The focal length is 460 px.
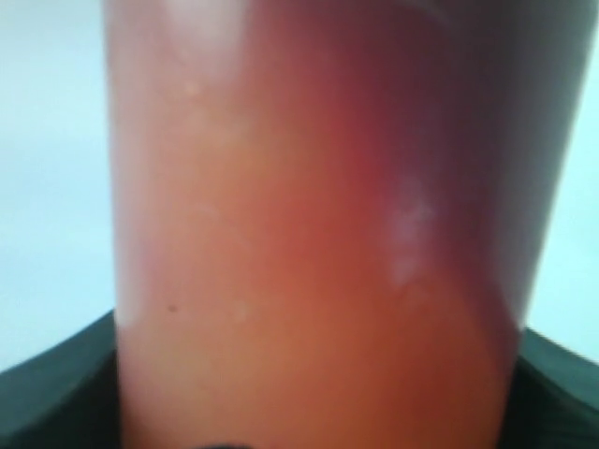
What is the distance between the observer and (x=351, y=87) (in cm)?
5.9

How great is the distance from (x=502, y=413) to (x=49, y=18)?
33.6 cm

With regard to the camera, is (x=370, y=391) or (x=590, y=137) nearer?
(x=370, y=391)

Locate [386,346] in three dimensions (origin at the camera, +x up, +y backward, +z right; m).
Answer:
(-0.021, -0.069, 0.013)

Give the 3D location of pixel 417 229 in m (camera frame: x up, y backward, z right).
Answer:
(-0.004, -0.066, 0.017)

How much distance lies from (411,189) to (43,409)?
6.1 centimetres

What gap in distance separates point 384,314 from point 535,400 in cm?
3.3

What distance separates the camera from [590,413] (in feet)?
0.226

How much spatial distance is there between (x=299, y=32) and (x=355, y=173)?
0.063 feet

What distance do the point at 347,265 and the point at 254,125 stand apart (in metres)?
0.023

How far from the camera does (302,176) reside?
6.1cm

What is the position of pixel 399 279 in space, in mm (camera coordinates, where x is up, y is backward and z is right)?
(-11, -67, 15)

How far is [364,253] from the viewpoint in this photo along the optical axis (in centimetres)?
6.5

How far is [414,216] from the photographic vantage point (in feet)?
0.215

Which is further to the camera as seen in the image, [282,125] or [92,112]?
[92,112]

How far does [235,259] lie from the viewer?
0.065 metres

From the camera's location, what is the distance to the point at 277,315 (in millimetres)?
66

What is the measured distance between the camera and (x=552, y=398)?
0.074 meters

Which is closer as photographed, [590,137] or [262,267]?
[262,267]

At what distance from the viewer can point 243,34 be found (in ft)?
0.191
